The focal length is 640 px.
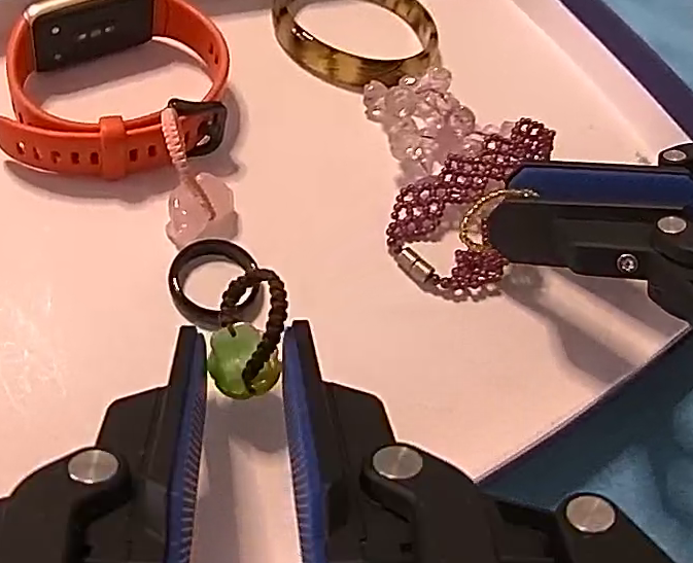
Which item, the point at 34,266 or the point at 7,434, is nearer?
the point at 7,434

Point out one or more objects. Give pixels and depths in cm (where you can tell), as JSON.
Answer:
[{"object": "pink charm", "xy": [200, 214], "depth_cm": 15.6}, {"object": "orange smartwatch", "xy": [120, 80], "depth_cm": 18.0}, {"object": "green bead pendant", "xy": [234, 379], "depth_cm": 12.5}, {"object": "purple beaded bracelet", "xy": [460, 178]}, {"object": "amber bangle", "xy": [354, 29]}, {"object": "black ring", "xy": [208, 279]}]

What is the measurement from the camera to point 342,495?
0.266ft

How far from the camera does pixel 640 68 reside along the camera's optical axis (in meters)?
0.227

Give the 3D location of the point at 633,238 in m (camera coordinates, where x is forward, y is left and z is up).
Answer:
(0.139, -0.068, 0.008)

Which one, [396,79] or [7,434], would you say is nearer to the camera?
[7,434]

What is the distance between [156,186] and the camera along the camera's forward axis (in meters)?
0.164

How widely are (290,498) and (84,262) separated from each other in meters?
0.075

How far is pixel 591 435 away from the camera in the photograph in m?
0.160

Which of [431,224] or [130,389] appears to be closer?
[130,389]

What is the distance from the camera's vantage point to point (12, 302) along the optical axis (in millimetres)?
136

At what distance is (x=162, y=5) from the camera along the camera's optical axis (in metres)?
0.177

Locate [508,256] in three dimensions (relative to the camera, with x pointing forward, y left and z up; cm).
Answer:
(16.5, -4.3, 0.6)

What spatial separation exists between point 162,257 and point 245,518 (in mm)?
67

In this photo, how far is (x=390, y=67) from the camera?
7.90 inches

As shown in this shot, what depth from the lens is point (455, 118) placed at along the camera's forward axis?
18.8 centimetres

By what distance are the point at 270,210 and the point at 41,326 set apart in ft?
0.223

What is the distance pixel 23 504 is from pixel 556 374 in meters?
0.138
